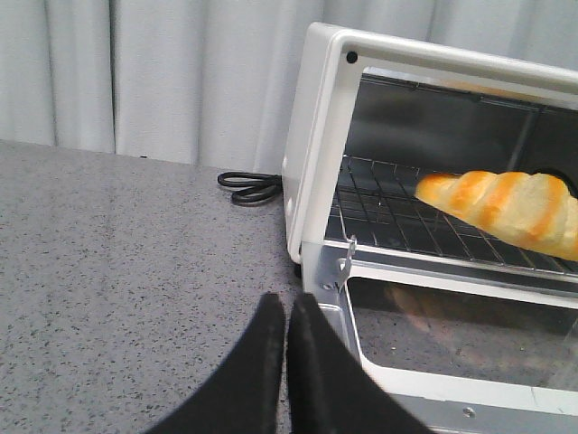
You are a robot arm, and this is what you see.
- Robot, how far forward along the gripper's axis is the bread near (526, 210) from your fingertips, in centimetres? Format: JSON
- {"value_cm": 20.3}
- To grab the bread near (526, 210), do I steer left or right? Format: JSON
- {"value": "right"}
